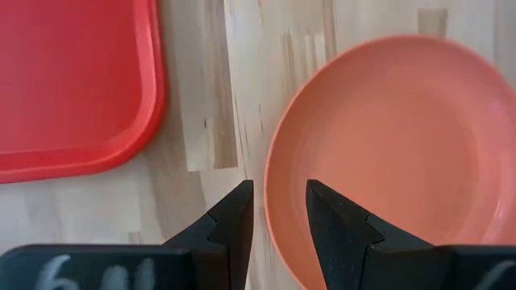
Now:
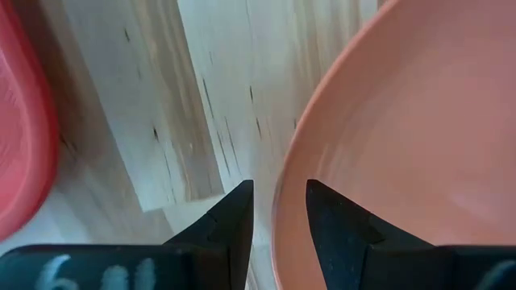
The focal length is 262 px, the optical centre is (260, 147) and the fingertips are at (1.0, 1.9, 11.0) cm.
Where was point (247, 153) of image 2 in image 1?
[253, 141]
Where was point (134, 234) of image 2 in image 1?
[179, 186]
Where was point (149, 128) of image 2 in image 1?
[202, 120]
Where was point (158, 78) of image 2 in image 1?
[212, 94]
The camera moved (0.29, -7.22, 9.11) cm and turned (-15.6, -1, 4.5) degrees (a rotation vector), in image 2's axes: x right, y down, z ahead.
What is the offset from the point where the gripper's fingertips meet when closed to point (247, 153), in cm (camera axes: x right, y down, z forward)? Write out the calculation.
Same point in image 1: (253, 141)
Lens distortion: small
With the camera's turn undone = (253, 141) rotated by (15.6, 1, -4.5) degrees = (254, 68)
Parallax in y = 68 - 153 = -85 px
Pixels from centre = 68 - 147 = -79 px
Depth = (focal length * move down - pixels from centre * move ahead) / parallax = (262 * (-7.22) - (-79) * 9.11) / (-85) = (-1891.64 - (-719.69)) / (-85) = -1171.95 / (-85) = 13.8 cm
Right of the camera = (x - centre x) * depth / focal length = (247 - 260) * 13.8 / 262 = -0.7 cm
Down from the camera = (y - centre y) * depth / focal length = (153 - 147) * 13.8 / 262 = 0.3 cm
Offset = (right, down, depth) - fingertips = (-0.7, 0.3, 13.8) - (1.0, 1.9, 11.0) = (-1.7, -1.6, 2.8) cm
Between the fingers? no
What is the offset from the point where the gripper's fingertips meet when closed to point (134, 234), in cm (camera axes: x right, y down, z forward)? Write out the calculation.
Same point in image 1: (179, 186)
Lens distortion: small
With the camera's turn undone = (179, 186) rotated by (15.6, 1, -4.5) degrees = (185, 120)
Parallax in y = 120 - 234 = -114 px
Pixels from centre = 120 - 147 = -27 px
Depth = (focal length * move down - pixels from centre * move ahead) / parallax = (262 * (-7.22) - (-27) * 9.11) / (-114) = (-1891.64 - (-245.97)) / (-114) = -1645.67 / (-114) = 14.4 cm
Right of the camera = (x - centre x) * depth / focal length = (134 - 260) * 14.4 / 262 = -6.9 cm
Down from the camera = (y - centre y) * depth / focal length = (234 - 147) * 14.4 / 262 = 4.8 cm
Offset = (right, down, depth) - fingertips = (-6.9, 4.8, 14.4) - (1.0, 1.9, 11.0) = (-7.9, 2.9, 3.4) cm
Between the fingers? no
